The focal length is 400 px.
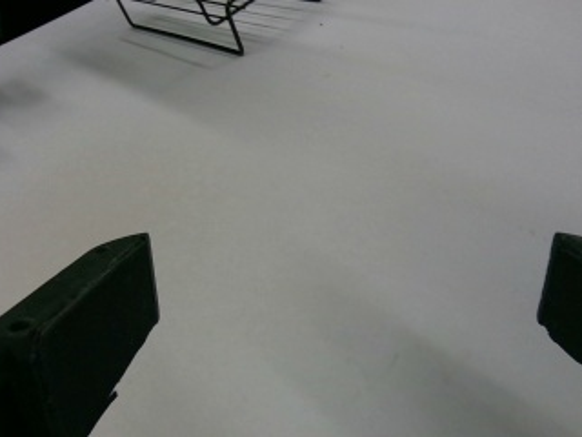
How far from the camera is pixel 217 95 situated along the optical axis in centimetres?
30.2

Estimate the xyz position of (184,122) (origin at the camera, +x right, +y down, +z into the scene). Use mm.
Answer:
(-76, -68, 287)

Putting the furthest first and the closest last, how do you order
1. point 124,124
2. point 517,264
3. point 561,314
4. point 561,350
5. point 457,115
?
point 124,124 → point 457,115 → point 517,264 → point 561,350 → point 561,314

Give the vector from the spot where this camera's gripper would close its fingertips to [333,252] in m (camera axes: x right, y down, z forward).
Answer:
(0.006, 0.007, 0.070)

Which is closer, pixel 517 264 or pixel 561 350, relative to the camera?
pixel 561 350

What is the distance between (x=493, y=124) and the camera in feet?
0.69

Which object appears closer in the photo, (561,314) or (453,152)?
(561,314)

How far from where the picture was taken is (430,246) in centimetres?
17.1

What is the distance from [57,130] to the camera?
32.4 cm

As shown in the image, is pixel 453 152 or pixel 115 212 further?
pixel 115 212

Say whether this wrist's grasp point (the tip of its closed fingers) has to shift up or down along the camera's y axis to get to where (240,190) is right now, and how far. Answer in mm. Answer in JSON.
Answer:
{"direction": "up", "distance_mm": 24}

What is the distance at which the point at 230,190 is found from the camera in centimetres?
22.7

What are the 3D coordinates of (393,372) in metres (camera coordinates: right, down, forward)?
(0.037, 0.056, 0.140)

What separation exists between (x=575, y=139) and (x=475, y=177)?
0.06 m

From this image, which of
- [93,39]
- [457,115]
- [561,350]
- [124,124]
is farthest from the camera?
[93,39]

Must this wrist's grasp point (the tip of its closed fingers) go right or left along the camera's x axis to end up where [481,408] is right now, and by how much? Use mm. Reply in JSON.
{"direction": "right", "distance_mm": 48}

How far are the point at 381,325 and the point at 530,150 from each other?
0.12 m

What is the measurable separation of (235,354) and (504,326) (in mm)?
104

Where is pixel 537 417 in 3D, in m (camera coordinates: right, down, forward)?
(0.078, 0.063, 0.121)

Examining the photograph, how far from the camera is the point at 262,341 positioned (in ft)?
0.53

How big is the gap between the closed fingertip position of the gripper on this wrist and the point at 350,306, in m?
0.06

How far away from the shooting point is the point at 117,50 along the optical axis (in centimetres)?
41.1

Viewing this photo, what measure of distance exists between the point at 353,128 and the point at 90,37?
1.241 ft

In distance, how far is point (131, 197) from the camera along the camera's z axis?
0.24 meters

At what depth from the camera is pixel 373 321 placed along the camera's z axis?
0.15 m

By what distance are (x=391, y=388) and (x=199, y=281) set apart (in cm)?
9.9

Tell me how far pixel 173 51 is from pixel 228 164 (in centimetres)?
19.6
